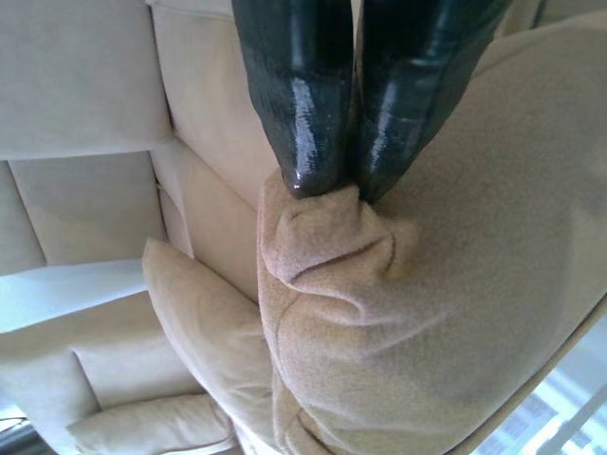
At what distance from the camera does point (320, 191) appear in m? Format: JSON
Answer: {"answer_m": 0.078}
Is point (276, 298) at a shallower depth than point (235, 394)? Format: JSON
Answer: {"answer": true}
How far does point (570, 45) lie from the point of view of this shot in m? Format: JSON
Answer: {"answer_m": 0.150}
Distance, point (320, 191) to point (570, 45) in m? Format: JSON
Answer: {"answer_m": 0.140}
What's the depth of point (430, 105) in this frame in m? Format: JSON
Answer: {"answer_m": 0.061}
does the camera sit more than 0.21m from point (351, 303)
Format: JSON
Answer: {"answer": false}
